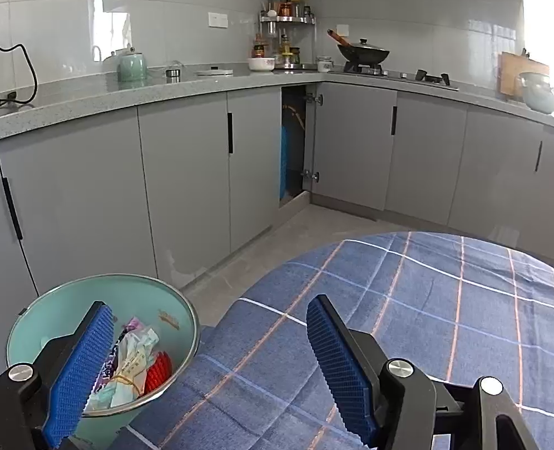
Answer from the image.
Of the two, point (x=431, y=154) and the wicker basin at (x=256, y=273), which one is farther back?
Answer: I can't see the wicker basin here.
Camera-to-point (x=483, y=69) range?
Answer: 5.6 ft
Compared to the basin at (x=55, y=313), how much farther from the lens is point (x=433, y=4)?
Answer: 4.4 ft
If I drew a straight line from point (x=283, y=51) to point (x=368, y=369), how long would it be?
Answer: 7.9 ft
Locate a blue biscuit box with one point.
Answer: This image doesn't seem to have a blue biscuit box in it.
